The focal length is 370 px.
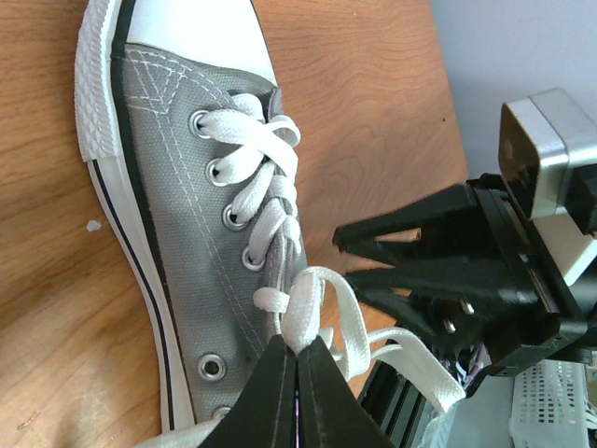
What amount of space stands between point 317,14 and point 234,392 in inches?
10.28

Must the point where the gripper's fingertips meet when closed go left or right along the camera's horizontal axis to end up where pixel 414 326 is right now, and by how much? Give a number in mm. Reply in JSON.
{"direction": "right", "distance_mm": 66}

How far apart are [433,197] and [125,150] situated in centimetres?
15.8

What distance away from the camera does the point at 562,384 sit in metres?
0.624

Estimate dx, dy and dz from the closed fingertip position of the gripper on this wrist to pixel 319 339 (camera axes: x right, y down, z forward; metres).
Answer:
(0.005, -0.008, -0.009)

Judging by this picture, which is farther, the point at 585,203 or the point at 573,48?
the point at 573,48

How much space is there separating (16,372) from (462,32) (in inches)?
26.00

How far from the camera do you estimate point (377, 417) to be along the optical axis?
27.9 cm

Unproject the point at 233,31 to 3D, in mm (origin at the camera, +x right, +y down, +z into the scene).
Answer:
(-23, -73, 136)

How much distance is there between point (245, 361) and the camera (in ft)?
0.390

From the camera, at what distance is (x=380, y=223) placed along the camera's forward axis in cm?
19.9

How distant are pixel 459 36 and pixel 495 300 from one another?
538 mm

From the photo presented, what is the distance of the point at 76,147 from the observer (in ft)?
0.420

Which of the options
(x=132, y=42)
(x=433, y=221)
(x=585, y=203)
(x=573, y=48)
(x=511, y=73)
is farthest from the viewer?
(x=511, y=73)

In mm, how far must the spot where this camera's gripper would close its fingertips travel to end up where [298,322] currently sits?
15

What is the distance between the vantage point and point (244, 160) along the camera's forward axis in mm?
120

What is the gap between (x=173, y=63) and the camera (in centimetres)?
11.4

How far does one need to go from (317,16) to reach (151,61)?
0.197 meters

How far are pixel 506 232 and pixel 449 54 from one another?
1.651 ft

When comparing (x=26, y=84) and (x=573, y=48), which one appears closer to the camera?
(x=26, y=84)

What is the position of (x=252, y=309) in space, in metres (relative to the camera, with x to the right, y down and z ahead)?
(-0.014, 0.028, 0.122)

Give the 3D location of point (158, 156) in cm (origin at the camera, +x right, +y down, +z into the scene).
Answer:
(-4.2, -2.1, 11.2)

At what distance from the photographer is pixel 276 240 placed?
12.2 cm

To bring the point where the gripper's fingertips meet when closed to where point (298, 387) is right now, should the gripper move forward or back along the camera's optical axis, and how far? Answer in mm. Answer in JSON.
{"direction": "back", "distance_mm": 25}

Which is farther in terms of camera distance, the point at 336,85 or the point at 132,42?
the point at 336,85

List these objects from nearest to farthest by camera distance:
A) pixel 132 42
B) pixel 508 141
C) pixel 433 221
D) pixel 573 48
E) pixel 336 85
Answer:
1. pixel 132 42
2. pixel 508 141
3. pixel 433 221
4. pixel 336 85
5. pixel 573 48

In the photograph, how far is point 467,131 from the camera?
0.617m
